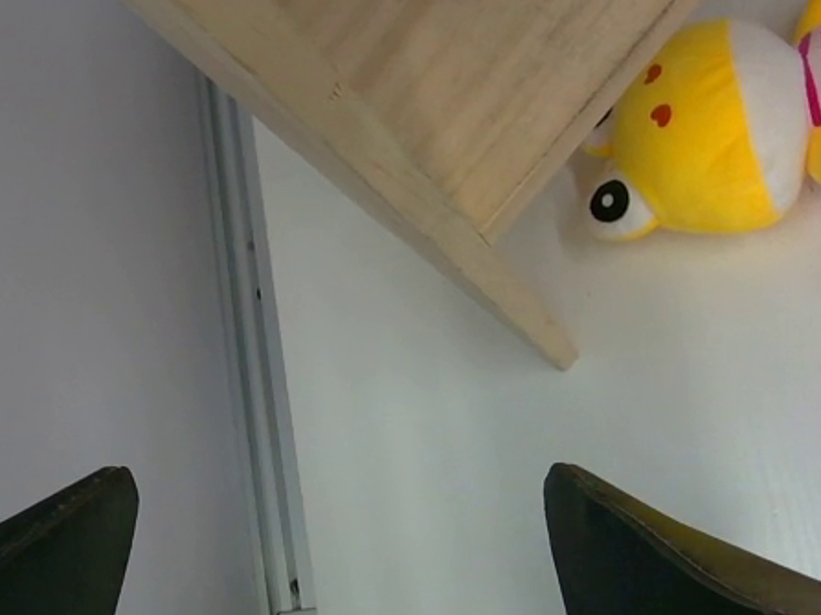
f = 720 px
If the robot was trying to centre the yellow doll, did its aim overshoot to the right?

No.

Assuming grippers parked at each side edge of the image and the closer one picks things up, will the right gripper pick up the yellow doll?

Yes.

